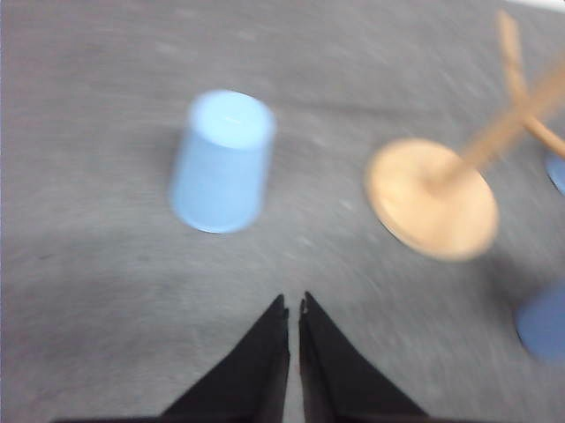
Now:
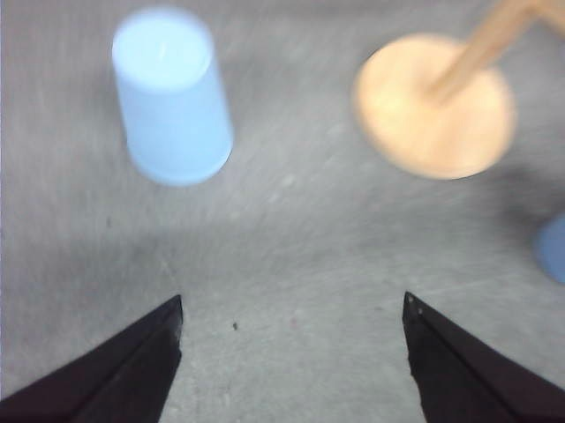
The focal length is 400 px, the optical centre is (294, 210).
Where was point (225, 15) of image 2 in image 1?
[262, 103]
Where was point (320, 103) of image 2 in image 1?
[336, 181]
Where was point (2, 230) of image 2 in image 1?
[47, 253]
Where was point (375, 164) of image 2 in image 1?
[379, 237]
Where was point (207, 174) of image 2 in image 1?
[234, 227]
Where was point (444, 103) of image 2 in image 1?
[440, 194]
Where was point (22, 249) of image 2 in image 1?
[62, 272]
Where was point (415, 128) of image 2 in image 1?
[415, 211]
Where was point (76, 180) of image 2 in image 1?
[120, 218]
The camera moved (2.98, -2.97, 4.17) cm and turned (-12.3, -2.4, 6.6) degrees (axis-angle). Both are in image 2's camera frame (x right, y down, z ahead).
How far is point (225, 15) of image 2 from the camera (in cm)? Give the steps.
Match in image 1: (262, 103)
Lens distortion: small
Without the rotation = (262, 103) rotated by (12.3, 2.4, -6.6) degrees = (259, 8)
Parallax in x = 259 - 225 = 34 px
Pixels from centre = 259 - 294 = -35 px
Depth = (focal length × move right - pixels from centre × move ahead) / parallax = (400 × 2.98 - (-35) × 4.17) / 34 = (1192 - (-145.95)) / 34 = 1337.95 / 34 = 39.4 cm
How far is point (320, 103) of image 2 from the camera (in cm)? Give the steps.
Match in image 1: (336, 181)
Lens distortion: small
Without the rotation = (336, 181) rotated by (12.3, 2.4, -6.6) degrees = (346, 86)
Parallax in x = 346 - 320 = 26 px
Pixels from centre = 346 - 294 = 52 px
Depth = (focal length × move right - pixels from centre × move ahead) / parallax = (400 × 2.98 - 52 × 4.17) / 26 = (1192 - 216.84) / 26 = 975.16 / 26 = 37.5 cm
